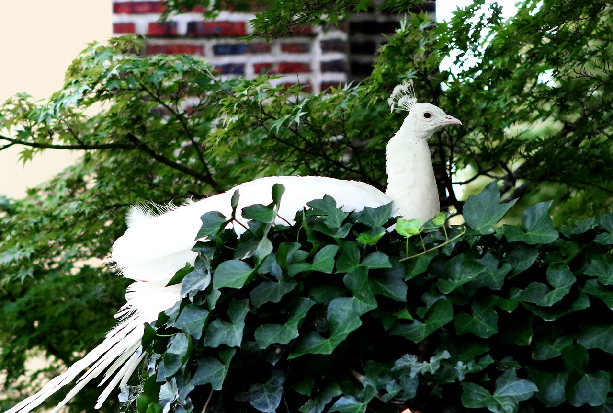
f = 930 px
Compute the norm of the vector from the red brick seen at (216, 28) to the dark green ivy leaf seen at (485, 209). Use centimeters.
I get 168.8 cm.
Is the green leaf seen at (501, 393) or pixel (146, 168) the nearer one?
The closer one is the green leaf seen at (501, 393).
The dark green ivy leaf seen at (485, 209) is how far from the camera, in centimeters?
165.1 cm from the camera.
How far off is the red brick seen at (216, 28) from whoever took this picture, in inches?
Roughly 122.2 in from the viewpoint.
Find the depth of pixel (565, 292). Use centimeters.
Estimated at 156.9 cm.
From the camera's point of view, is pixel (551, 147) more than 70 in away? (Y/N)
Y
